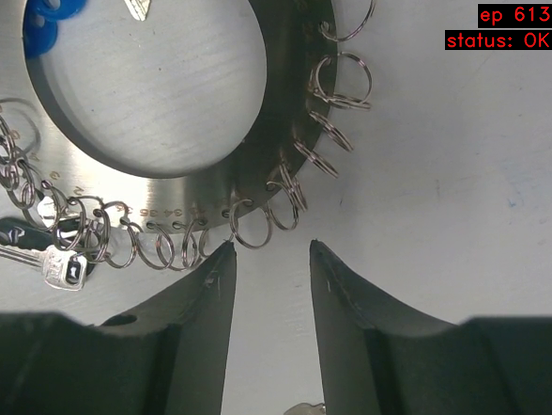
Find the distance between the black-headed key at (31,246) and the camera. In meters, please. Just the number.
0.169

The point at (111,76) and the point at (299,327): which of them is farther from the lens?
point at (299,327)

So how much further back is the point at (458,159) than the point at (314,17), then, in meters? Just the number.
0.028

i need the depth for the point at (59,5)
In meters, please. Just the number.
0.128

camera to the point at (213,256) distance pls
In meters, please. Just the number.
0.125

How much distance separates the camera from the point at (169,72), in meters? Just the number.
0.141

